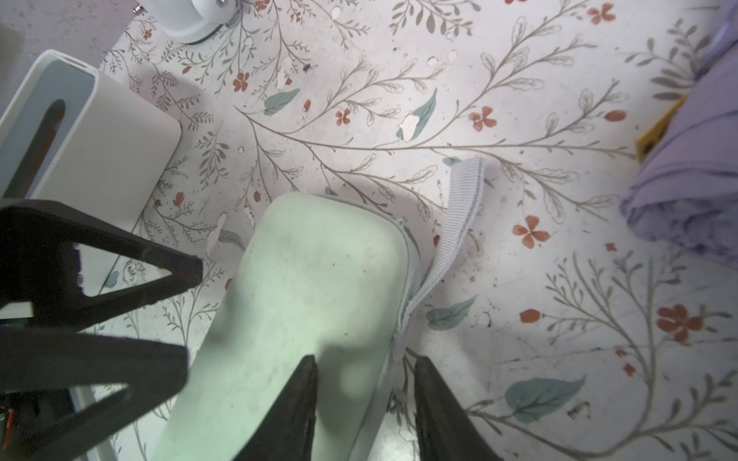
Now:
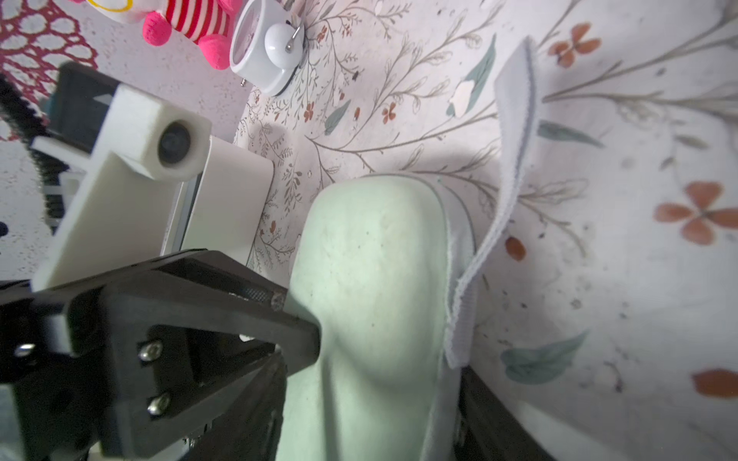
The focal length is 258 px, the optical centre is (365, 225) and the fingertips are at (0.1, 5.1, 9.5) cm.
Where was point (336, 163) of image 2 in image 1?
[279, 148]
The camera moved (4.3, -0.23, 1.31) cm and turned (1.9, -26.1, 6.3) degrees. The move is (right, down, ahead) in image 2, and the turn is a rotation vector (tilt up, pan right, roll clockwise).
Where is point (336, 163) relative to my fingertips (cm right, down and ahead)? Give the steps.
Match in image 1: (279, 148)
Lens distortion: small
Corrected for the turn = (279, 148) rotated by (-1.9, 26.1, -6.3) degrees = (393, 164)
Shift in x = 393 - 336 = 57 px
Pixels from centre = 393 - 365 = 28 px
Depth = (focal length · move right - pixels from centre · move ahead) / shift = (258 · 4.3 - 28 · 1.31) / 57 = (1109.4 - 36.68) / 57 = 1072.72 / 57 = 18.8 cm
Right of the camera ≈ -2.1 cm
Down from the camera ≈ -4.2 cm
Offset = (right, down, depth) - fingertips = (-2.1, -4.2, 18.8) - (0.1, 5.1, 9.5) = (-2.2, -9.3, 9.3) cm
Between the fingers? no
